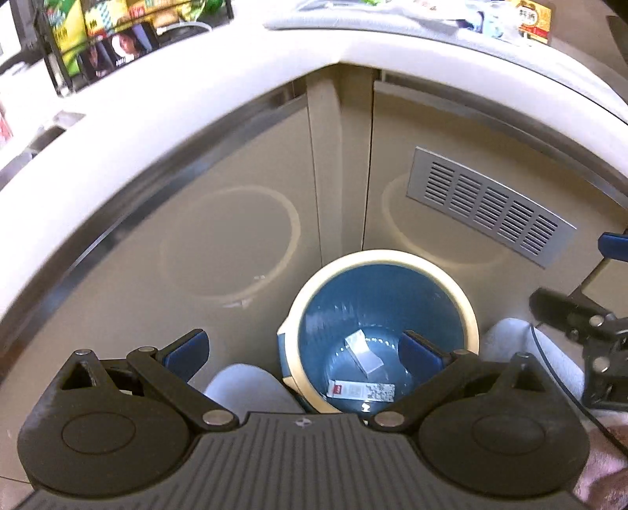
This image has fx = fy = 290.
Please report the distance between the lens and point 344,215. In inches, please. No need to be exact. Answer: 20
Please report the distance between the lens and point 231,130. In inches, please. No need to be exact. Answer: 9
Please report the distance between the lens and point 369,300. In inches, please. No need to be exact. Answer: 22
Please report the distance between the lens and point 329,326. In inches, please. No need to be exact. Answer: 23
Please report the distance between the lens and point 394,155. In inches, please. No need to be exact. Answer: 14
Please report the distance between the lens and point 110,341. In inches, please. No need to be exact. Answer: 8
